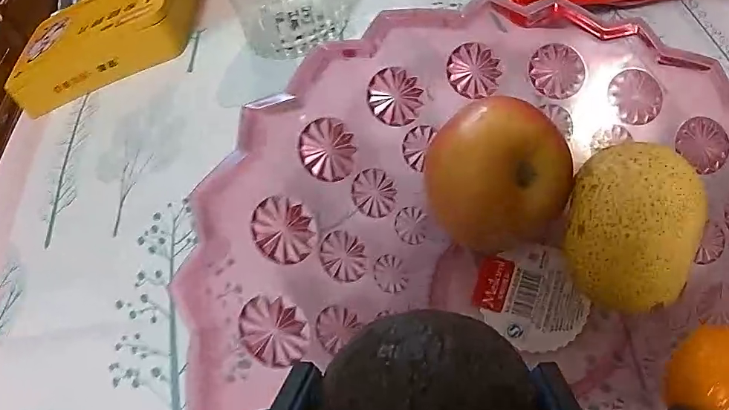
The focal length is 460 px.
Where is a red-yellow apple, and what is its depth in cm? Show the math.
Position in the image: (498, 172)
Edge pixels: (478, 99), (516, 247)
Size in the image = √((516 - 478)² + (247 - 99)²) = 153 px
Actual size ≈ 6.2 cm
Depth = focal length × actual size / size in the image = 460 × 6.2 / 153 = 18.6 cm
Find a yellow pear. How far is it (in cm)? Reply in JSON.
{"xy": [637, 226], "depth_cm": 15.3}
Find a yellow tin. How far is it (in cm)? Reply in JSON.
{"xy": [106, 33], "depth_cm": 26.4}
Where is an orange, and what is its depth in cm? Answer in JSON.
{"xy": [715, 375], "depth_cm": 11.9}
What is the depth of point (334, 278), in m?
0.193
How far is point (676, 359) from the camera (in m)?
0.134
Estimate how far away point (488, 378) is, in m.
0.093
